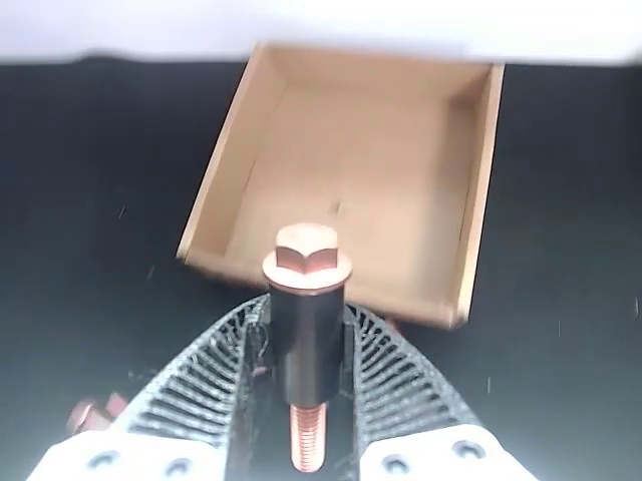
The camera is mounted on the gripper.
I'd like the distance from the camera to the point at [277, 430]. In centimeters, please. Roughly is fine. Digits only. 27
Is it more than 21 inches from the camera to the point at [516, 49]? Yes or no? no
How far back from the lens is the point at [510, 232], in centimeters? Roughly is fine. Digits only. 28
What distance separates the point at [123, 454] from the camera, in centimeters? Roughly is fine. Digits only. 7
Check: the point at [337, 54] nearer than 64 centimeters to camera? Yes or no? yes
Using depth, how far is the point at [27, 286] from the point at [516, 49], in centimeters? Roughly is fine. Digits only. 40
